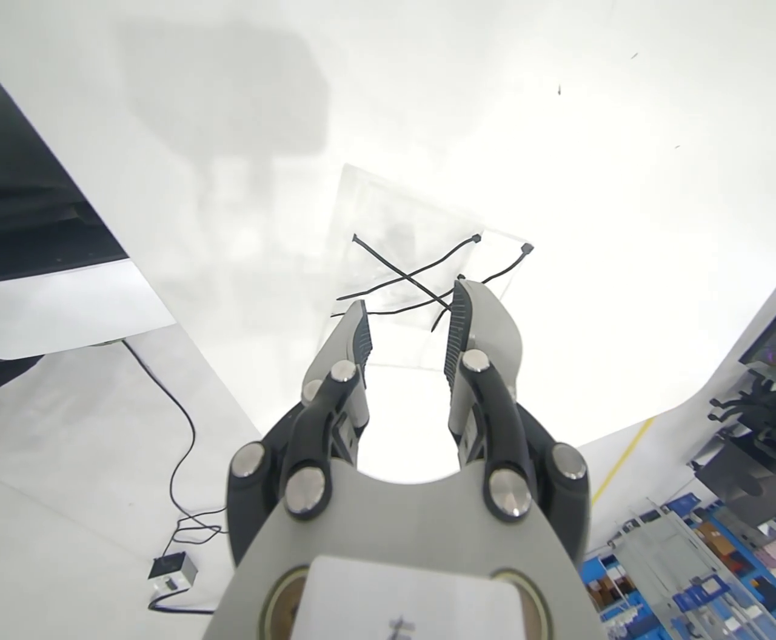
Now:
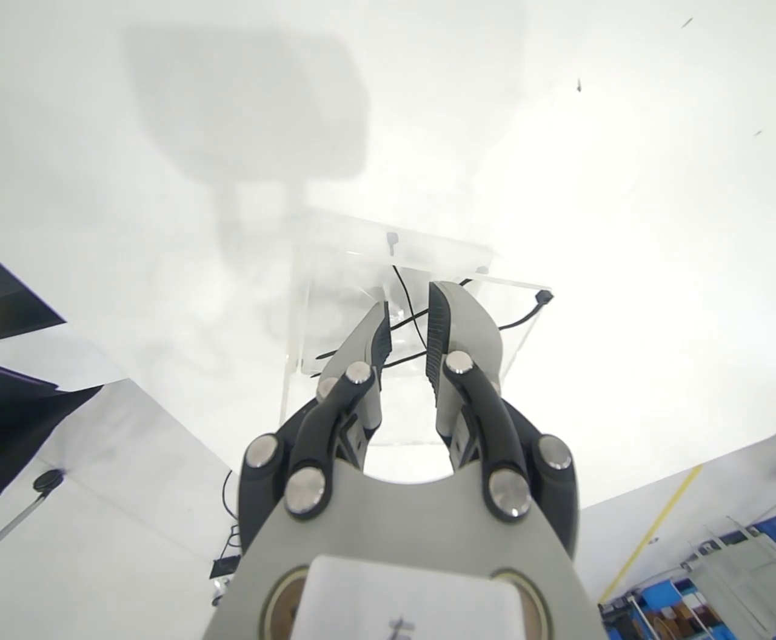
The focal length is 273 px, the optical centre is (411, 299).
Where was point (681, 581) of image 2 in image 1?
[607, 557]
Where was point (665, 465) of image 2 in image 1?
[599, 425]
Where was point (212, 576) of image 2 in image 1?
[151, 575]
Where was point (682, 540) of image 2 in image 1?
[610, 521]
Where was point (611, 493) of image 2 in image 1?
hidden
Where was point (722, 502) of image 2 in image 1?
[644, 485]
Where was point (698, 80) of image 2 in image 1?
[641, 100]
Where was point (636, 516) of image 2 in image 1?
hidden
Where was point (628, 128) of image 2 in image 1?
[590, 131]
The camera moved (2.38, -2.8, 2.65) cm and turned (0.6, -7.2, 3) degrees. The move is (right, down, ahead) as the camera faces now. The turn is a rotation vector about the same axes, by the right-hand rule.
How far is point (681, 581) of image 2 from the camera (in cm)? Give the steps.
In image 1: (607, 557)
Lens distortion: small
Corrected for the turn = (607, 557) rotated by (-0.6, 7.2, -3) degrees = (683, 579)
Shift in x = 683 − 681 = 2 px, too small to triangulate
Depth by eye ≈ 350.9 cm
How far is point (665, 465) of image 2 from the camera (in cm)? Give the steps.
In image 1: (599, 425)
Lens distortion: small
Corrected for the turn = (599, 425) rotated by (-0.6, 7.2, -3) degrees = (663, 430)
Shift in y = 430 − 465 = -35 px
Pixels from centre = 430 − 299 = 131 px
Depth = (focal length × move down − pixels from centre × move ahead) ÷ shift = (273 × (-2.8) − 131 × 2.65) ÷ (-35) = (-764.4 − 347.15) ÷ (-35) = -1111.55 ÷ (-35) = 31.8 cm
